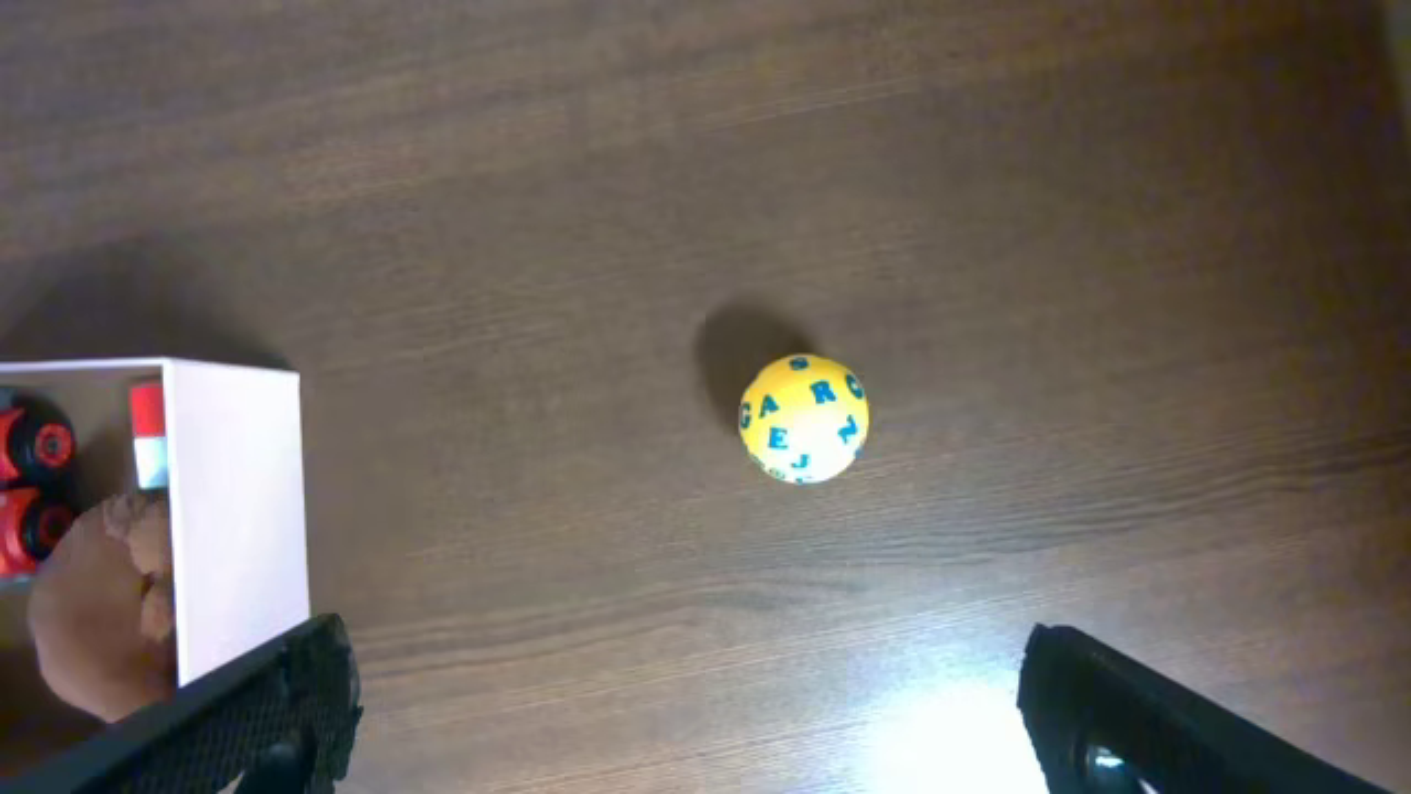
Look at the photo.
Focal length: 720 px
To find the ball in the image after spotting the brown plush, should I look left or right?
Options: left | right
right
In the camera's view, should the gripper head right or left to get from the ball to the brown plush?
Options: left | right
left
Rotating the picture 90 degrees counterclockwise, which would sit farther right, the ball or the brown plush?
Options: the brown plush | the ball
the brown plush
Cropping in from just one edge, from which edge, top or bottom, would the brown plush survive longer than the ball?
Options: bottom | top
top
